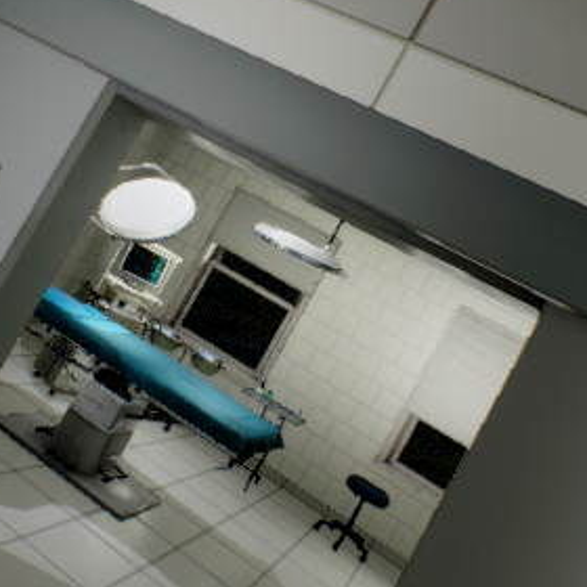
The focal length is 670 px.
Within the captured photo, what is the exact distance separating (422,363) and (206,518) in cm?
262

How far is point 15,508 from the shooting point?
385 centimetres

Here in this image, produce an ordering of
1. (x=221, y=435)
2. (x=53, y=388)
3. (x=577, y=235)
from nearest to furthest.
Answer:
1. (x=577, y=235)
2. (x=221, y=435)
3. (x=53, y=388)

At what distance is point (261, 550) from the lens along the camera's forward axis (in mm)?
5133

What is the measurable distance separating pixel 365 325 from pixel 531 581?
5.29 meters

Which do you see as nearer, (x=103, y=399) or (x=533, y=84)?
(x=533, y=84)

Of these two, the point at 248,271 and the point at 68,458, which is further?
the point at 248,271

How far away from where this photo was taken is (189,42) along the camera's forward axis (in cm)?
190

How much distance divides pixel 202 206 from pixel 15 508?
4.22m

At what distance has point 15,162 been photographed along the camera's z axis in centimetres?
204

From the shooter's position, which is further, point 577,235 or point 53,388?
point 53,388

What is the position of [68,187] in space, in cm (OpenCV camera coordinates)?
(-71, -34, 210)

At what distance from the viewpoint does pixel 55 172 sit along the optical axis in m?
2.00

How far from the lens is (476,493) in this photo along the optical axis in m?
1.60

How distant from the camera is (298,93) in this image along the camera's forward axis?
5.91 ft

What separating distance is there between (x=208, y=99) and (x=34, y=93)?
2.00 feet

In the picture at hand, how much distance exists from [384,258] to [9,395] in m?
3.67

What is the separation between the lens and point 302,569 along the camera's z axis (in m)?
5.23

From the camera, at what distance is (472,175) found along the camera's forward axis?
1.65 meters

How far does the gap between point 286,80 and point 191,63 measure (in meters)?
0.28

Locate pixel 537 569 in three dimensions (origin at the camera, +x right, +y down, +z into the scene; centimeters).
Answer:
(55, 61, 155)

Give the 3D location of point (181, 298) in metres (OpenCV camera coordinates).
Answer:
(-1.22, 0.03, 7.37)

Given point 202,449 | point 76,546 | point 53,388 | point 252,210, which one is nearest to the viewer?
point 76,546
